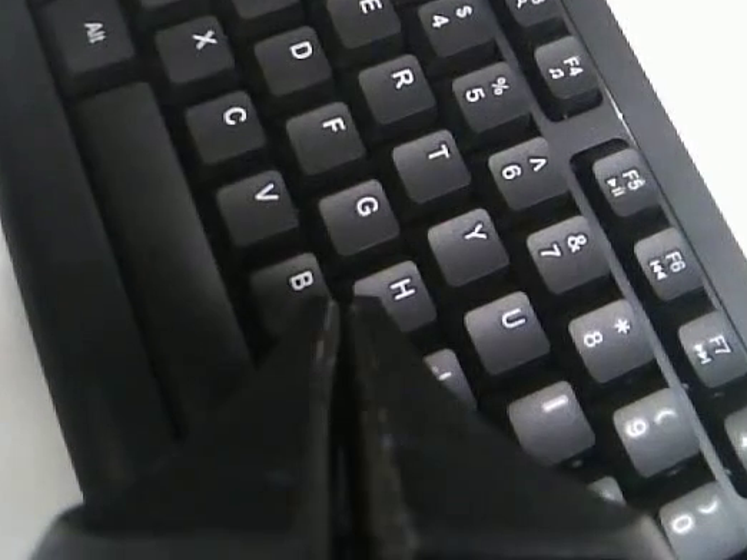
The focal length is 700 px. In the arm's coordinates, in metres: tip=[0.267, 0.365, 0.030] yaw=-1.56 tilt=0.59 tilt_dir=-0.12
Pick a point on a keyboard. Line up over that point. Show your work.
Keyboard: at (264, 93)
Spot straight below the gripper: (327, 378)
Gap right in the picture ≈ -0.014 m
Gap up in the picture ≈ 0.060 m
Picture right, in the arm's axes = (cos(yaw), sin(yaw)) = (cos(-1.56), sin(-1.56)) = (0.011, -1.000)
Picture up, in the arm's axes = (-sin(yaw), cos(yaw)) = (1.000, 0.011)
Move = gap right * picture right + gap up * picture up = -0.014 * (0.011, -1.000) + 0.060 * (1.000, 0.011) = (0.060, 0.015) m
Target = tip + move = (0.267, 0.365) + (0.060, 0.015) = (0.327, 0.380) m
Length of the move = sqrt(0.060^2 + 0.015^2) = 0.062 m
Lined up before moving (within 0.02 m)? 0.062 >= 0.02, so no
